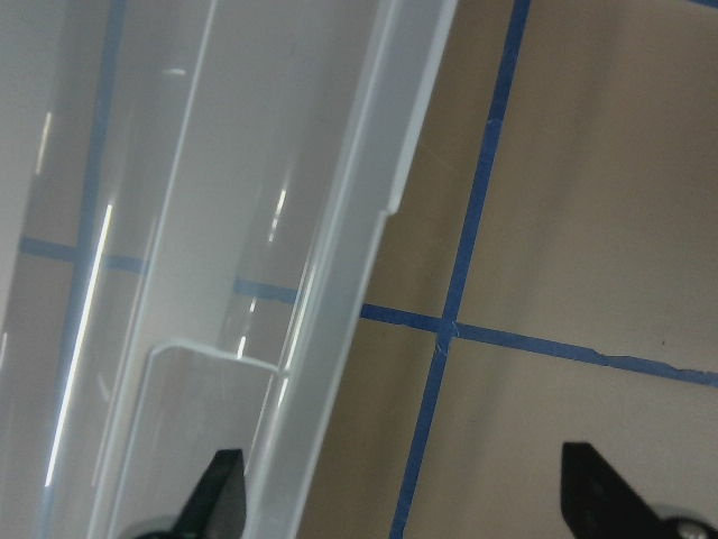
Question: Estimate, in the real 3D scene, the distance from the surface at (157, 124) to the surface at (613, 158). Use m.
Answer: 0.29 metres

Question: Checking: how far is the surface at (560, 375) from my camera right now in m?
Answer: 0.36 metres

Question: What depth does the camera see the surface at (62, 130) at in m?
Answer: 0.32 metres

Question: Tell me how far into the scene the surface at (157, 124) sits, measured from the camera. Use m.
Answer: 0.32 metres

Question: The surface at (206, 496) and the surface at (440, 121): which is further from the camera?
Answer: The surface at (440, 121)

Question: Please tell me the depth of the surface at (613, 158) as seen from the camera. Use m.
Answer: 0.34 metres

